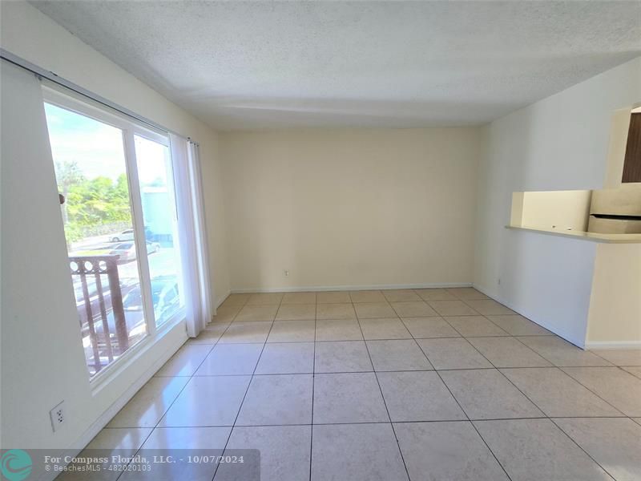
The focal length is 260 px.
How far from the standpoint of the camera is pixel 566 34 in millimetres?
1599

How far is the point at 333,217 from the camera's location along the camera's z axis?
4.06 metres

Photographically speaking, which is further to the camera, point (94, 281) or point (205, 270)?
point (205, 270)

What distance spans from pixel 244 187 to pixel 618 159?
4134 mm

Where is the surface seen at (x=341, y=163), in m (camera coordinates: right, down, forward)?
(0.32, -1.17, 3.94)

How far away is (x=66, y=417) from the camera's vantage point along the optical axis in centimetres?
145

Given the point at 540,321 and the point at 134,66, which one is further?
the point at 540,321

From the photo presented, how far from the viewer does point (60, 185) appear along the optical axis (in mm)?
1547

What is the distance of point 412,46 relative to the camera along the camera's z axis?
1680mm

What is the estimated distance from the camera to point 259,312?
350 cm

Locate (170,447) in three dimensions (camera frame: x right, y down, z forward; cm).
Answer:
(-91, 125, 156)

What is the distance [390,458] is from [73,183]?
100 inches

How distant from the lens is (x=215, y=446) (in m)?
1.56

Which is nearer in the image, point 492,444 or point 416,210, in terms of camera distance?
point 492,444

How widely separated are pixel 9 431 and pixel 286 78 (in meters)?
2.65

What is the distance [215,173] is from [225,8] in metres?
2.63

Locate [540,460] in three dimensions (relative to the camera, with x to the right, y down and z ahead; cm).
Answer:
(122, 122, 143)

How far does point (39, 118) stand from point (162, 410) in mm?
1951

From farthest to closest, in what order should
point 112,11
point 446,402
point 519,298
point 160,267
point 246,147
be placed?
point 246,147 → point 519,298 → point 160,267 → point 446,402 → point 112,11

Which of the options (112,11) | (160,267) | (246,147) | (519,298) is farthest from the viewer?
(246,147)

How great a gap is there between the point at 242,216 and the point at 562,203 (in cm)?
430

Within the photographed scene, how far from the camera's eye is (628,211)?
2.85 metres

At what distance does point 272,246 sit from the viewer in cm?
412
